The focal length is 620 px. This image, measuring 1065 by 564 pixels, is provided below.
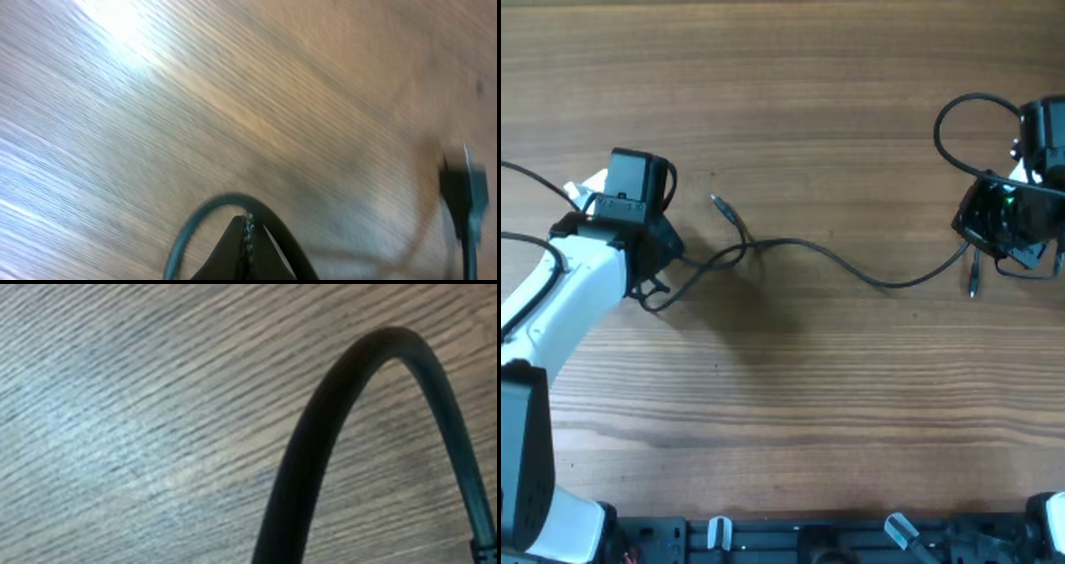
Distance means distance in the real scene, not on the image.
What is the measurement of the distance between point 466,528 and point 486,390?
0.125 ft

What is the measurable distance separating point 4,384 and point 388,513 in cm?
13.6

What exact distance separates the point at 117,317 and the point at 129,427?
3.4 cm

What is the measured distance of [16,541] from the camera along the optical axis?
229mm

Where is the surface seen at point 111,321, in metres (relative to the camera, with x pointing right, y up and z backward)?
(-0.042, 0.031, -0.198)

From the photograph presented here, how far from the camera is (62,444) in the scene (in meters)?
0.213

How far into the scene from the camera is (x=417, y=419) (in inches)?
6.74

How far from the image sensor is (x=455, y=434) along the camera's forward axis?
0.144 metres

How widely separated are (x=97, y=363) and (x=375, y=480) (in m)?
0.095

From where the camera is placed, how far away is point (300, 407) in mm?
182

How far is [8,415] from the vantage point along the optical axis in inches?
8.62

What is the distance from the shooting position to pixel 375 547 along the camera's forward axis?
18.1cm

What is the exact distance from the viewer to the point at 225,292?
184mm

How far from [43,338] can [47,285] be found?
0.056ft

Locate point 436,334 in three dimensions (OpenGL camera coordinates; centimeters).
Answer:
(4.9, 2.3, -16.6)

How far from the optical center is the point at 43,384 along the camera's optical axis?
21.1 cm

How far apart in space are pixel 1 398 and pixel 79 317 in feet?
0.145

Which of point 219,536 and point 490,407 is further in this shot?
point 219,536

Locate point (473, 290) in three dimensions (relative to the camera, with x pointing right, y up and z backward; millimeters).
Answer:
(56, 33, -161)
